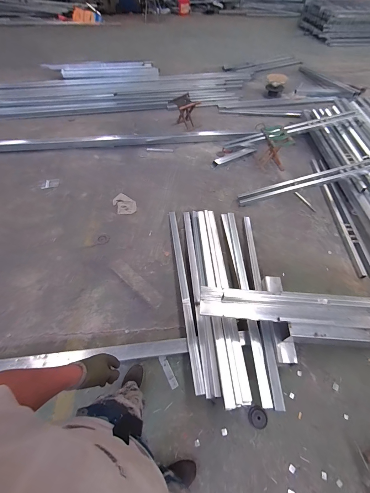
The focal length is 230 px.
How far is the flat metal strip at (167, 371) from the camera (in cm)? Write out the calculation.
Edges: (161, 356), (175, 388)
Physical size: about 19.9 cm
Apparent size = sqrt((175 - 161)^2 + (388 - 356)^2) = 35 px
Distance from the camera = focal length * physical size / apparent size = 230 * 19.9 / 35 = 130.8 cm
